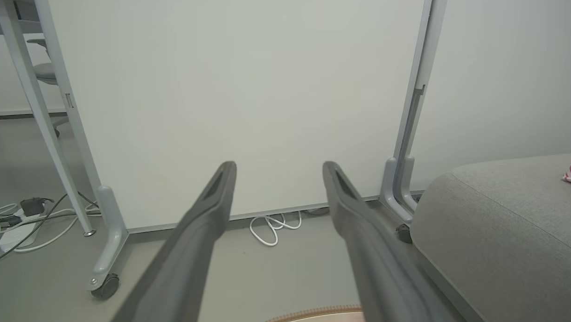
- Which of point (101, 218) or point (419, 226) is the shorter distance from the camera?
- point (419, 226)
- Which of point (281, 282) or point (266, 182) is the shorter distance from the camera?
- point (281, 282)
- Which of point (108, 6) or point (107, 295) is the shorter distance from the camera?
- point (108, 6)
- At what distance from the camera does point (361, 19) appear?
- 610 millimetres
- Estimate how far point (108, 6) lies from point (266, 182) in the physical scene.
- 616 millimetres
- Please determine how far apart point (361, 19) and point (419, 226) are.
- 589 millimetres
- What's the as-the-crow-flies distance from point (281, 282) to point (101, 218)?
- 775 millimetres
